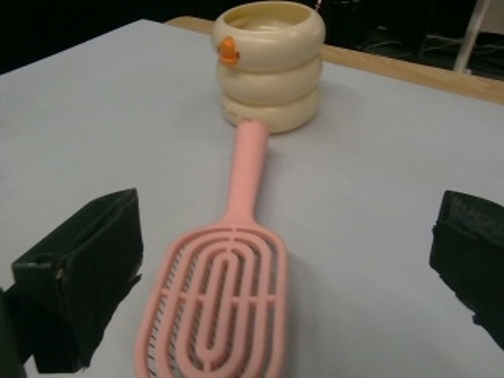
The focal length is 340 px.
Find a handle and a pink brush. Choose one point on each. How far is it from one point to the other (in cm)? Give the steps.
Handle: pixel (252, 129), depth ≈ 28.6 cm
Pink brush: pixel (211, 334), depth ≈ 17.0 cm
Difference in the image plane ≈ 12.3 cm
Depth difference = 28.6 − 17.0 = 11.6 cm
Distance = √(difference in the image plane² + depth difference²) = √(12.3² + 11.6²) = 16.9 cm
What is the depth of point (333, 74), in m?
0.42
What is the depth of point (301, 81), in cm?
30.4
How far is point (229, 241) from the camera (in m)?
0.21
